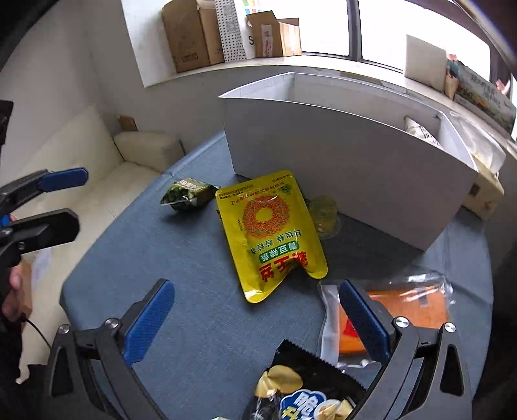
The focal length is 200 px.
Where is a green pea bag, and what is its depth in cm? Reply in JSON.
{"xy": [187, 194], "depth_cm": 22.3}
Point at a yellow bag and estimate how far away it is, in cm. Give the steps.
Pixel: (275, 232)
Edges: (229, 248), (314, 222)
Span in the image = √((314 − 229)² + (248 − 222)²) = 89 px
Actual span ≈ 8.3 cm
Distance from the camera = focal length × actual span ÷ span in the image = 200 × 8.3 ÷ 89 = 18.7 cm
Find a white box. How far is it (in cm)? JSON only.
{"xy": [349, 168], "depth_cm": 17.0}
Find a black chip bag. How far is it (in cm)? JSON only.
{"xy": [310, 384], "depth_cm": 10.3}
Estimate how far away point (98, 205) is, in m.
0.736
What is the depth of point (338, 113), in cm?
13.8
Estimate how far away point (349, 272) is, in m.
0.172
